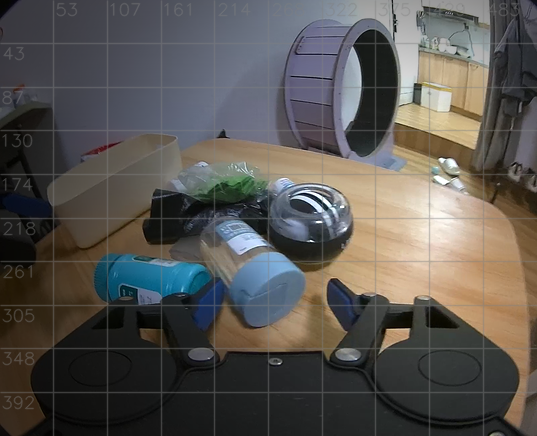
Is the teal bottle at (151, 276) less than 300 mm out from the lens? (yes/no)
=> Yes.
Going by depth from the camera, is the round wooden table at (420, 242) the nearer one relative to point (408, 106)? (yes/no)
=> Yes.
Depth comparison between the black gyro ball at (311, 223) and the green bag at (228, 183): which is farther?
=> The green bag.
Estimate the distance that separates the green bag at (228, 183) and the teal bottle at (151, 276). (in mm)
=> About 115 mm.
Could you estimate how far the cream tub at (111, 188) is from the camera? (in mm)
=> About 247 mm.
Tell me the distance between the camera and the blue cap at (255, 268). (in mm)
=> About 150 mm.
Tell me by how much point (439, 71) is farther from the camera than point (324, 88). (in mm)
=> About 1323 mm.
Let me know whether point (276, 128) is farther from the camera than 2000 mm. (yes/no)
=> No.
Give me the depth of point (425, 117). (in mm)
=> About 2012 mm.
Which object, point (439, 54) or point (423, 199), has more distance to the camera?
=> Point (439, 54).
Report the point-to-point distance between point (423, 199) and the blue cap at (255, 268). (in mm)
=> About 247 mm.
